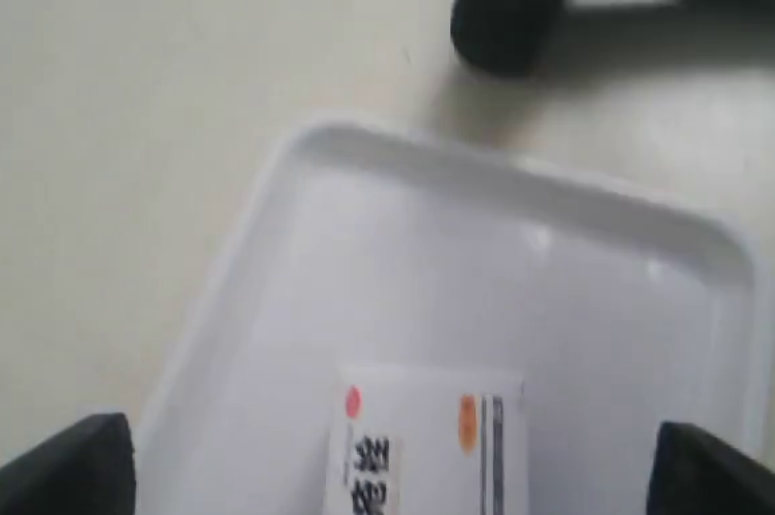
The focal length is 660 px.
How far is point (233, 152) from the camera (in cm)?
26.4
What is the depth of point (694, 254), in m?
0.241
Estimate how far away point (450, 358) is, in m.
0.228
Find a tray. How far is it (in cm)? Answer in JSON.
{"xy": [718, 307], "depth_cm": 23.4}
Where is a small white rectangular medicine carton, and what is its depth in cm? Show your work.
Position in the image: (424, 507)
Opposite edges: (324, 502), (528, 502)
Size in pixels = 528 − 324 = 204 px
True size ≈ 5.2 cm
Depth = focal length × true size / size in pixels = 660 × 5.2 / 204 = 16.8 cm
